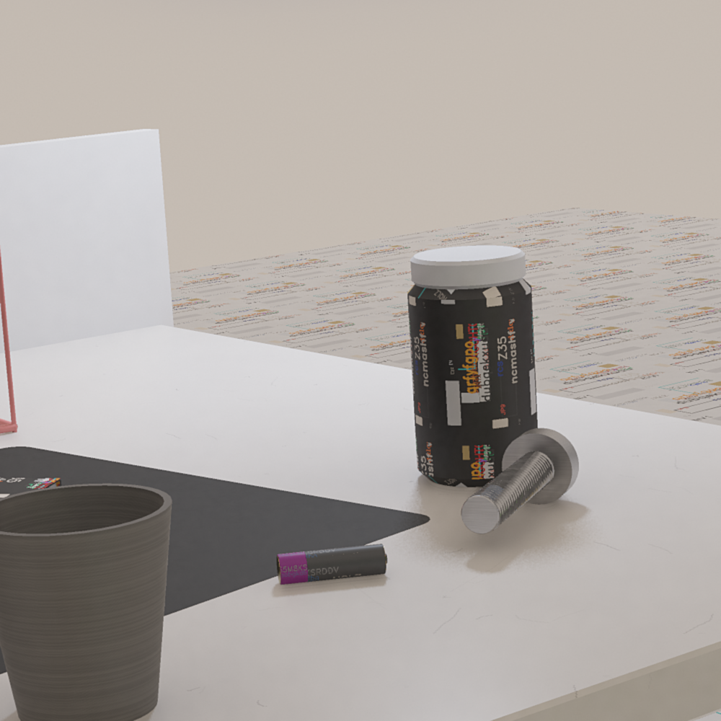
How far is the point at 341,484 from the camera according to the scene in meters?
1.178

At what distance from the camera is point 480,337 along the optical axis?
113.2 centimetres

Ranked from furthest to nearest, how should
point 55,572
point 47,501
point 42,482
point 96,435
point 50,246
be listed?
point 50,246 → point 96,435 → point 42,482 → point 47,501 → point 55,572

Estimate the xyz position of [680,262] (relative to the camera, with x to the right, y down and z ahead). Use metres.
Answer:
(0.895, -0.274, 5.972)

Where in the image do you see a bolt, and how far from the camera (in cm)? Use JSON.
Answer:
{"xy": [523, 479], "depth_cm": 106.3}

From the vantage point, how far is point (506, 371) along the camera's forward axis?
1.139 meters

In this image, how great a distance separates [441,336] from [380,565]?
0.182 metres

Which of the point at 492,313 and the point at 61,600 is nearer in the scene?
the point at 61,600

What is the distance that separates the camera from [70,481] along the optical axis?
1.223 m

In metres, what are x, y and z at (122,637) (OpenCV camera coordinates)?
(-0.091, 0.105, 0.811)

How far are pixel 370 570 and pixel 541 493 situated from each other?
14.7 cm

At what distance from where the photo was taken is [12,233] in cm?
165.2

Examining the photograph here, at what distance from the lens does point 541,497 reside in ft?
3.633

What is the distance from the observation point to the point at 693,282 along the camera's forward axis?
5608 mm

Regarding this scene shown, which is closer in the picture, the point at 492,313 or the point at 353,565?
the point at 353,565

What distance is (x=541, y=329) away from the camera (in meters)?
5.057

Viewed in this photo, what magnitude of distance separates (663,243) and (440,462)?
17.421 ft

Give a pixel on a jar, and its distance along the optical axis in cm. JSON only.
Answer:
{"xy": [470, 360], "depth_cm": 113.4}

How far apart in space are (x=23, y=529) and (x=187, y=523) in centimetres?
26.1
